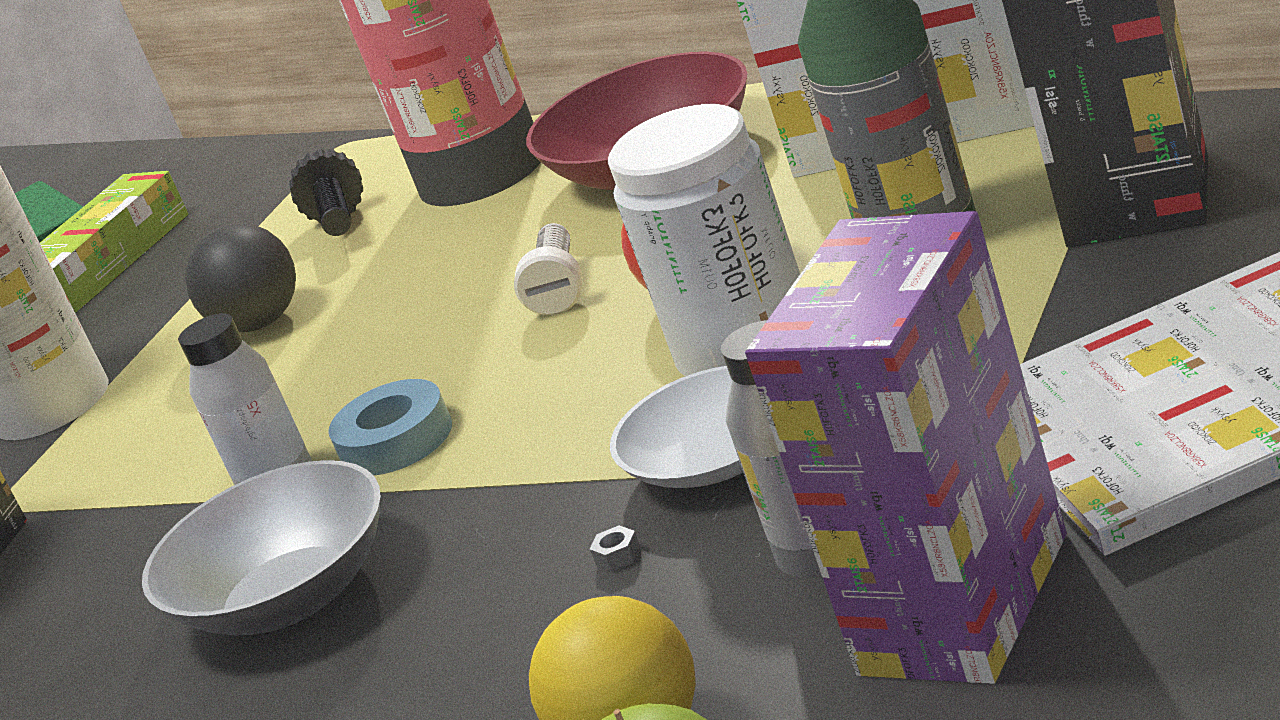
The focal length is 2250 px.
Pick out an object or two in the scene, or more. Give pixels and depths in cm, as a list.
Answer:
- ball (241, 275): 134.3 cm
- box (911, 445): 82.4 cm

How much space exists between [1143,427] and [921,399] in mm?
185

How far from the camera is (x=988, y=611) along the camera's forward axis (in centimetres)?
87.0

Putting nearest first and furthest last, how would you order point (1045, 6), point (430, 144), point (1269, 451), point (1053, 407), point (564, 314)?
point (1269, 451)
point (1053, 407)
point (1045, 6)
point (564, 314)
point (430, 144)

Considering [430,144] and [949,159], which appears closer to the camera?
[949,159]

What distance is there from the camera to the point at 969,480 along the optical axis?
2.815 feet

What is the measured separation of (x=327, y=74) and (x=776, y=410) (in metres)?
1.307

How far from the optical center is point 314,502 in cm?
113.4

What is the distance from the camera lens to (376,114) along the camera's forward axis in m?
2.070

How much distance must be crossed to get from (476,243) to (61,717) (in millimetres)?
437

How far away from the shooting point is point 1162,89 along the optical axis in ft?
3.581

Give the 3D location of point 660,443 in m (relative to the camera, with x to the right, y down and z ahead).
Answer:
(0.010, 0.041, 1.101)

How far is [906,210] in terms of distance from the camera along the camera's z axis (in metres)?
1.174

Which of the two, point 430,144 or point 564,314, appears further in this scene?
point 430,144

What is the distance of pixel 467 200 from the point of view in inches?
57.07

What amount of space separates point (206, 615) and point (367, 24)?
0.488 meters

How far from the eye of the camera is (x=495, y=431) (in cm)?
117.7

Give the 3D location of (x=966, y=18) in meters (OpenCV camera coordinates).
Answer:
(0.182, -0.191, 1.254)
